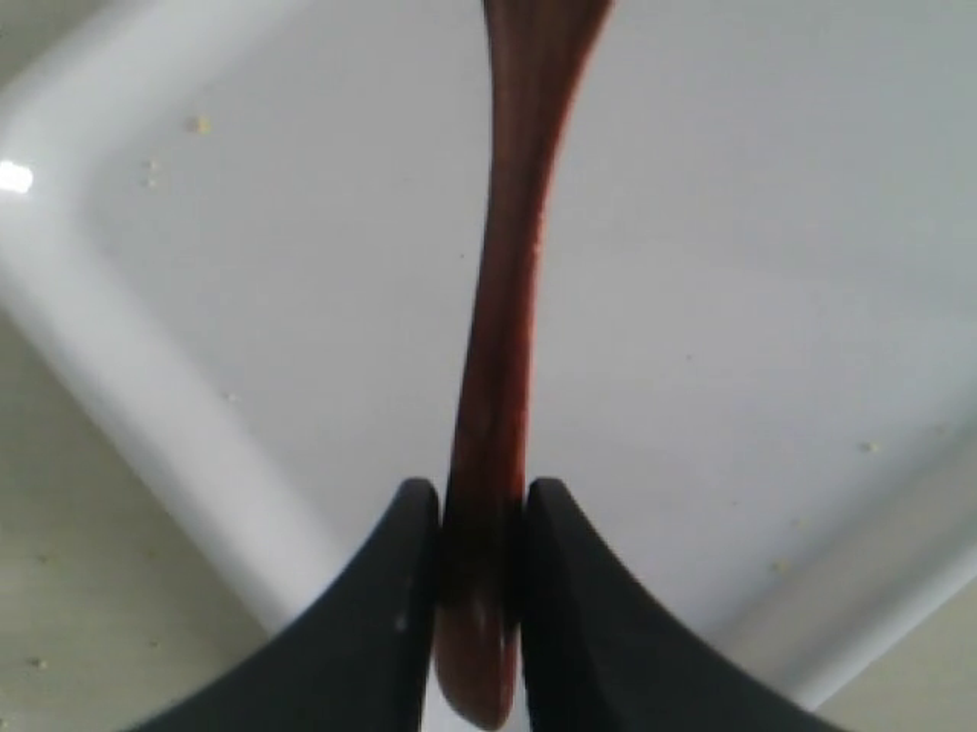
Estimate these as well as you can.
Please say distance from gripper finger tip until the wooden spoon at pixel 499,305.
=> 4 centimetres
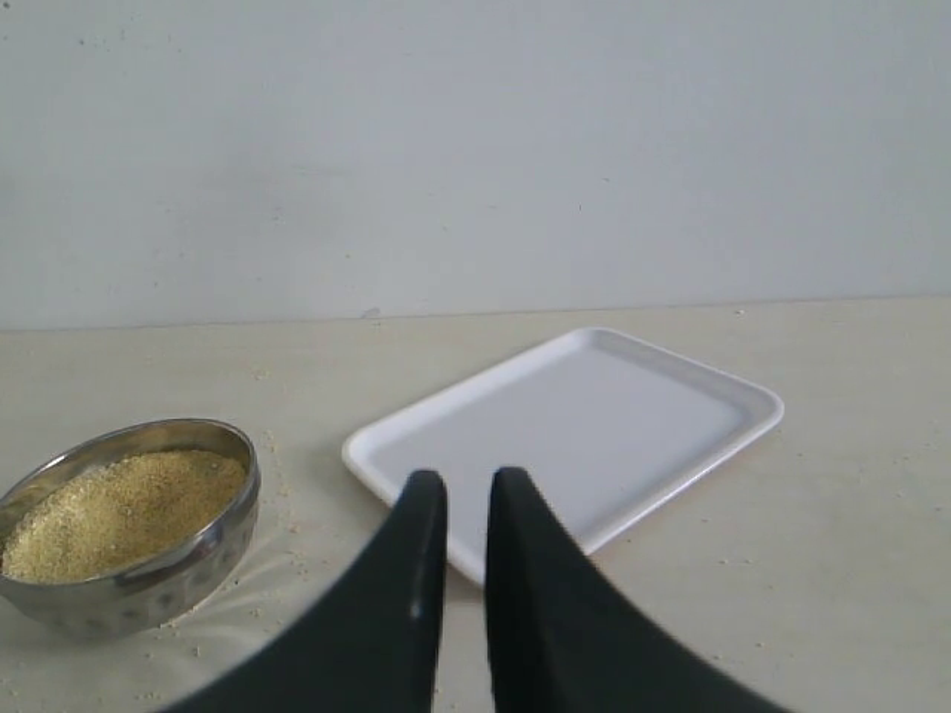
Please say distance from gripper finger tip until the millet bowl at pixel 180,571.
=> 29 centimetres
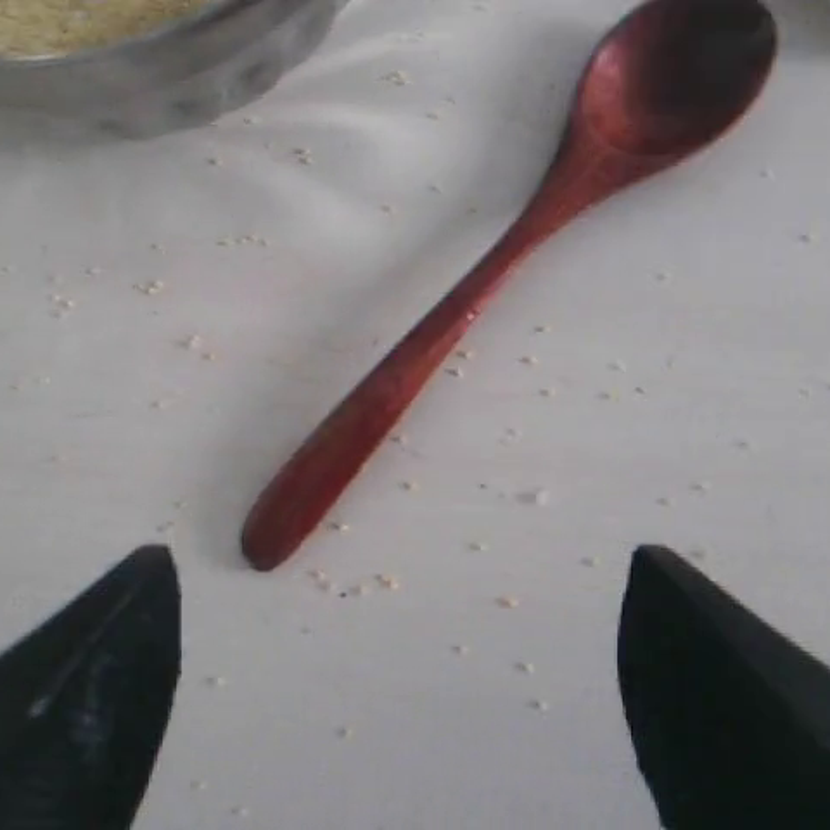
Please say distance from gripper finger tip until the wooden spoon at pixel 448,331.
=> 10 centimetres
